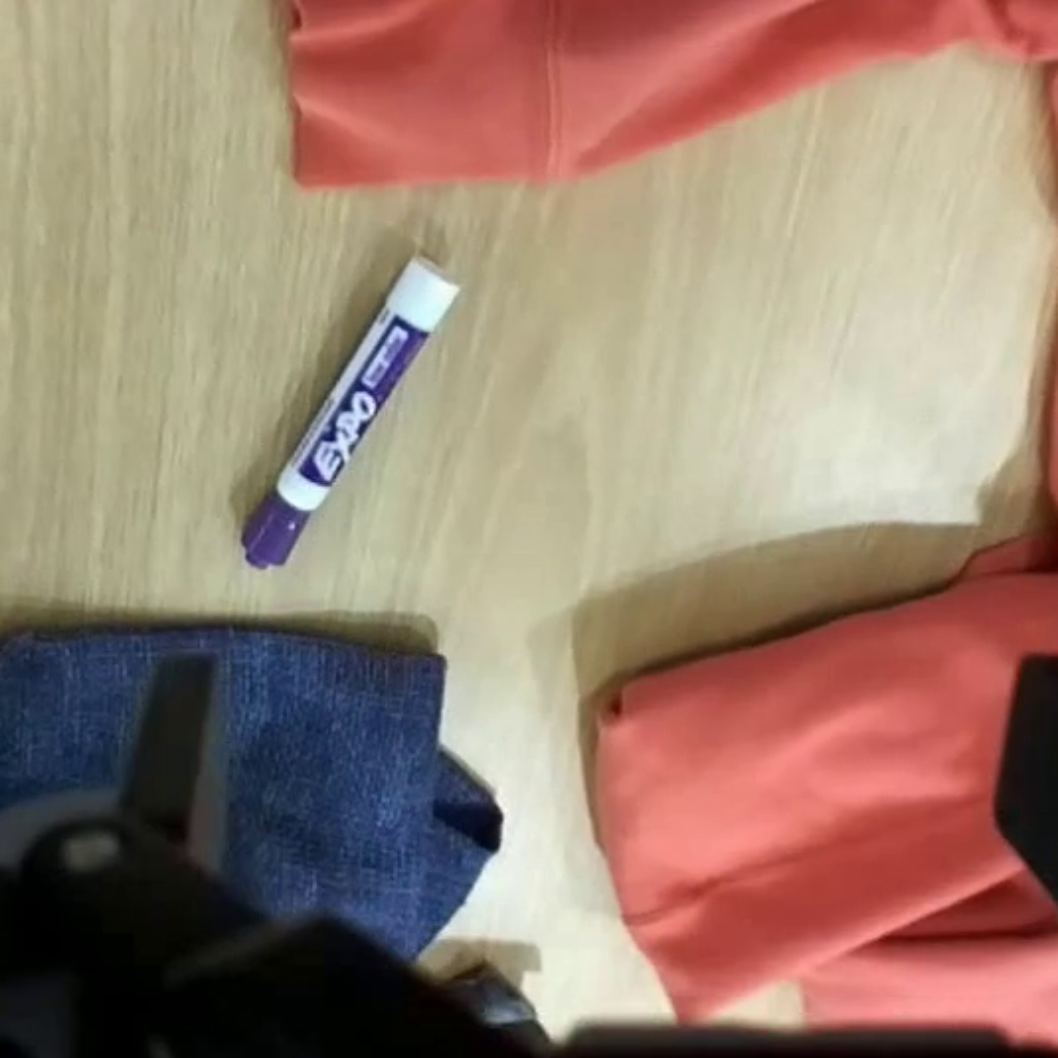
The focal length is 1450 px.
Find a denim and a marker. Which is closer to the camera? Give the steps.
Denim: pixel (364, 821), depth ≈ 55.6 cm
Marker: pixel (426, 293), depth ≈ 45.8 cm
Compare the depths: 45.8 < 55.6
Closer: marker
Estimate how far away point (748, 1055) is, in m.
0.095
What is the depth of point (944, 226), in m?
0.491
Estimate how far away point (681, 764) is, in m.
0.552
